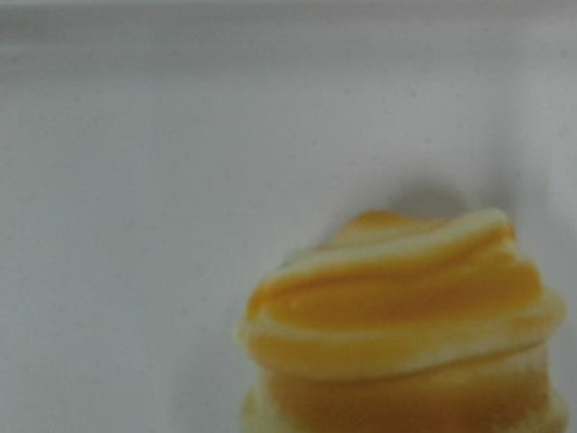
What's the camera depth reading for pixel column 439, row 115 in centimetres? 13.7 centimeters from the camera.
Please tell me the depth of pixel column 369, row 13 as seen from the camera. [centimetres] Somewhere near 13.4 centimeters.
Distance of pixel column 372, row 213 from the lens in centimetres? Roughly 14.2 centimeters.
